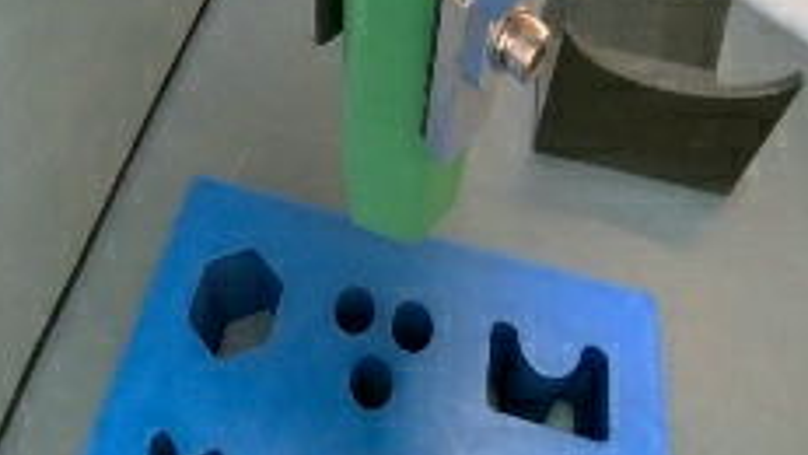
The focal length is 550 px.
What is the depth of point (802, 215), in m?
0.326
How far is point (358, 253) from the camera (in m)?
0.261
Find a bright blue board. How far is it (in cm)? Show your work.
Location: (428, 439)
Edges: (106, 402), (662, 402)
Size in pixels = 662 - 106 = 556 px
Real size: about 23.3 cm
Distance from the camera = focal length * real size / size in pixels = 550 * 23.3 / 556 = 23.0 cm
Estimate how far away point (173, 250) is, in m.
0.264
